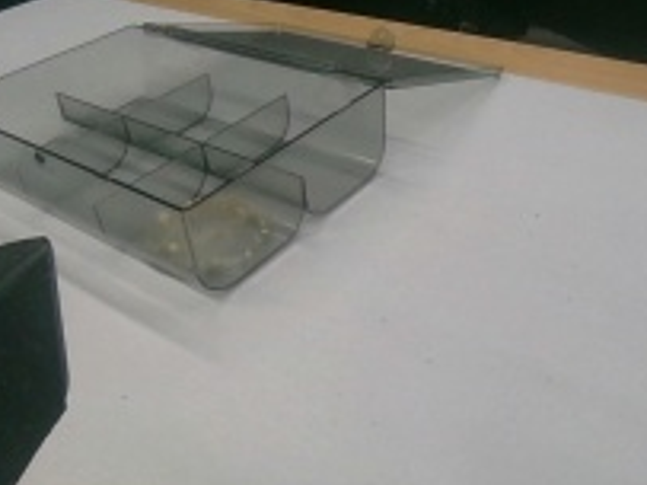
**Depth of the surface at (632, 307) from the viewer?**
It's roughly 10 in from the lens.

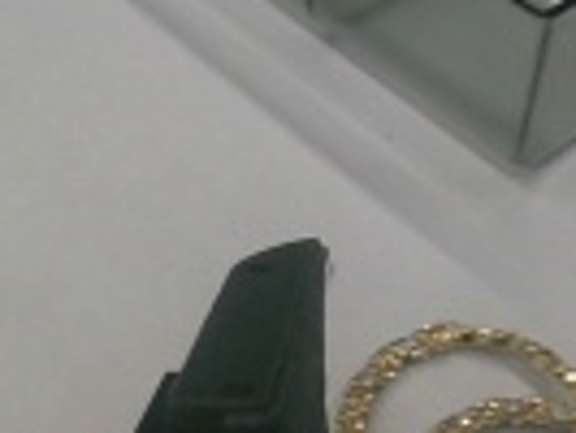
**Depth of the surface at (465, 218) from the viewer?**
It's roughly 7 in from the lens.

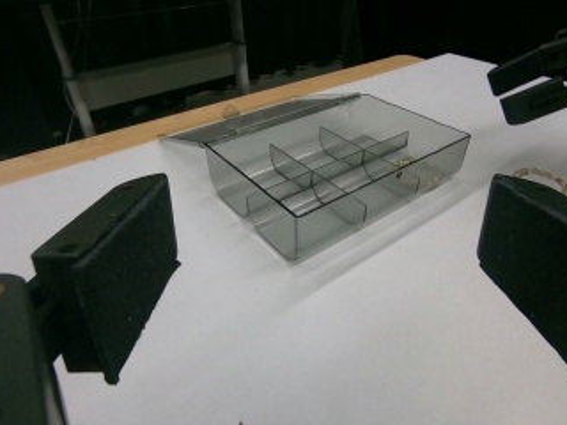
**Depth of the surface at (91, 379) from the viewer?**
It's roughly 8 in from the lens.

